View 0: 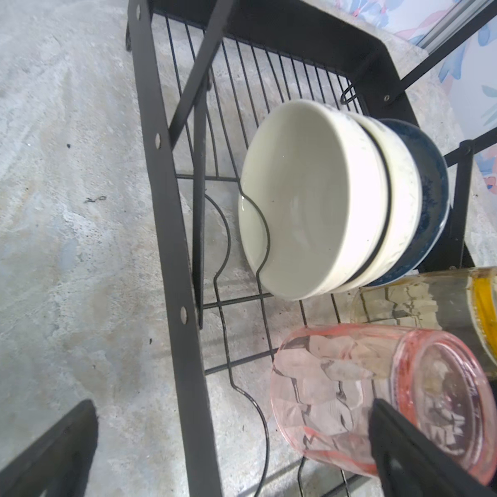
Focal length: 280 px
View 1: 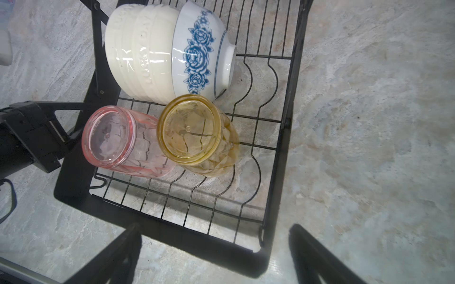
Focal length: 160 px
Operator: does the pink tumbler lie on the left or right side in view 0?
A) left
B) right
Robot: B
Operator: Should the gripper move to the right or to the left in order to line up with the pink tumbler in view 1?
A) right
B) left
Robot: B
